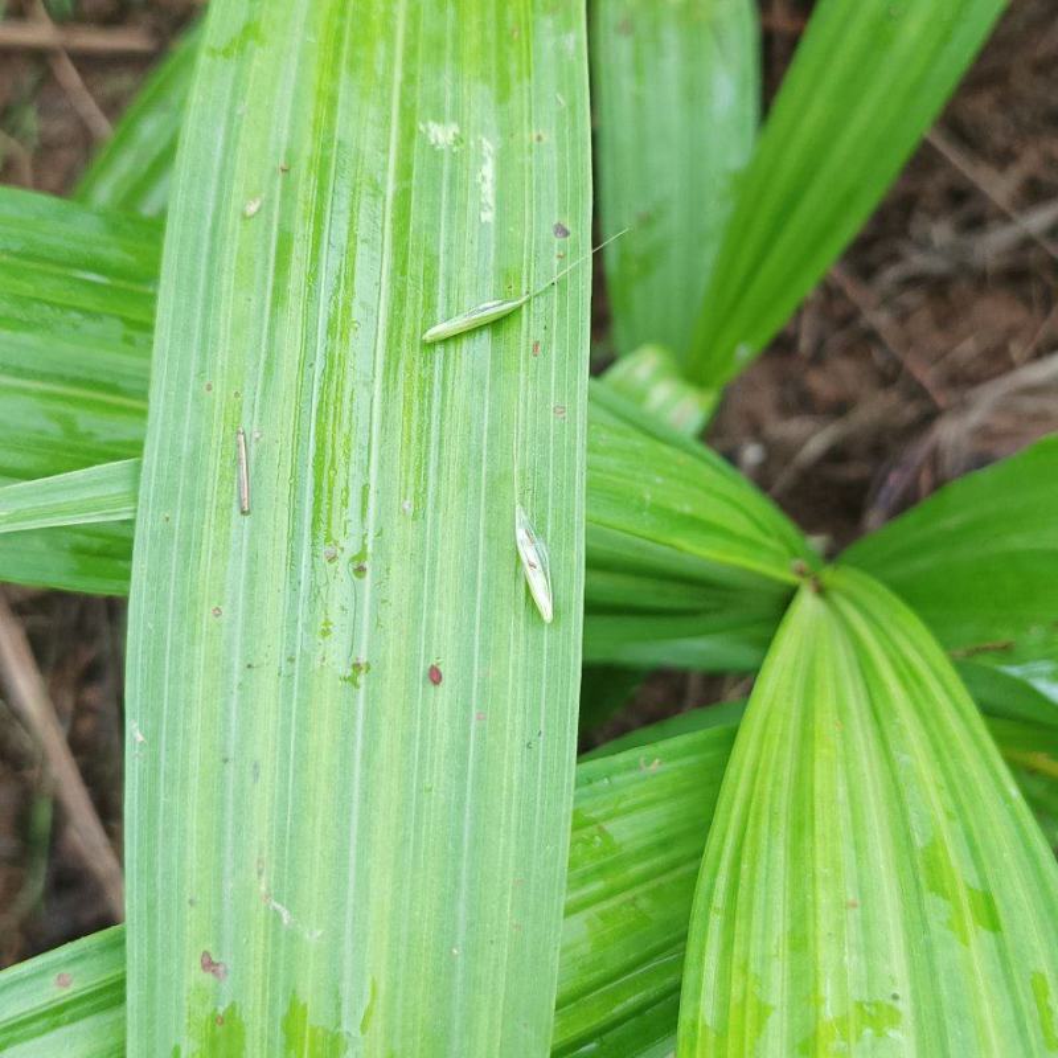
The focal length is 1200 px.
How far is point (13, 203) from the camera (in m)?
0.114
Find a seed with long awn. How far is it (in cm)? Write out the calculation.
Location: (501, 304)
Edge pixels: (427, 341), (626, 230)
Size in the image = √((626 - 427)² + (341 - 230)²) = 228 px
Real size ≈ 2.0 cm
Depth = focal length · real size / size in the image = 1200 · 2.0 / 228 = 10.5 cm
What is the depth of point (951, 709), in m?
0.112
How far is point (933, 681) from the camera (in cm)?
11.4
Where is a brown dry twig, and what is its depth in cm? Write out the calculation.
Location: (884, 328)
Edge pixels: (835, 265), (943, 406)
Size in the image = √((943 - 835)² + (406 - 265)²) = 178 px
Real size ≈ 2.6 cm
Depth = focal length · real size / size in the image = 1200 · 2.6 / 178 = 17.5 cm
